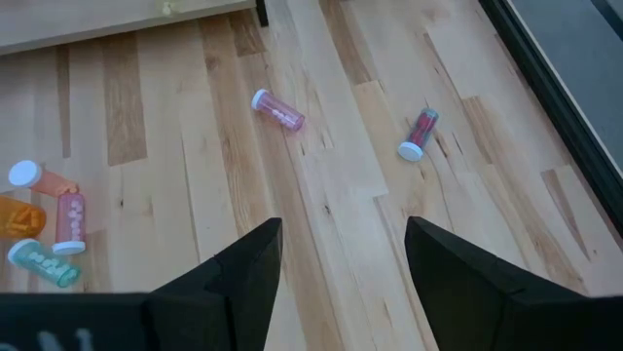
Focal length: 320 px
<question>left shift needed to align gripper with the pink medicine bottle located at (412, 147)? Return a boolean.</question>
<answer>false</answer>
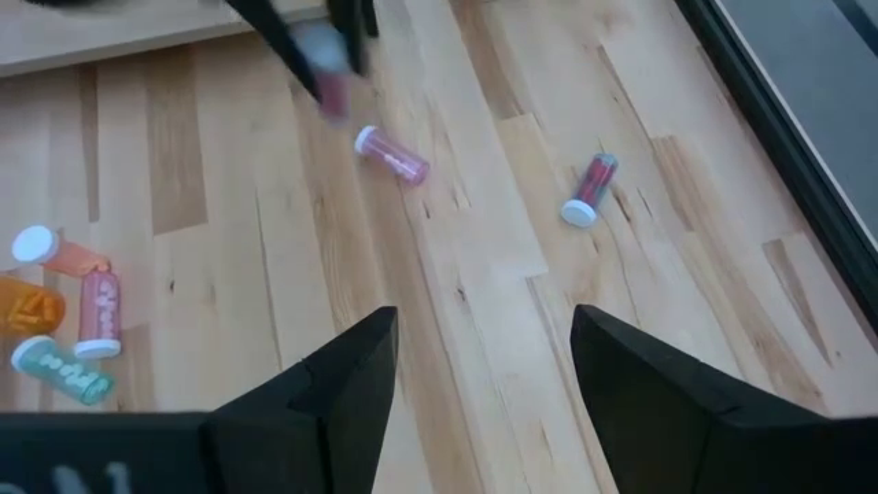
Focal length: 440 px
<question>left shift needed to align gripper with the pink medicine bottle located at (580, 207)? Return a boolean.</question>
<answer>false</answer>
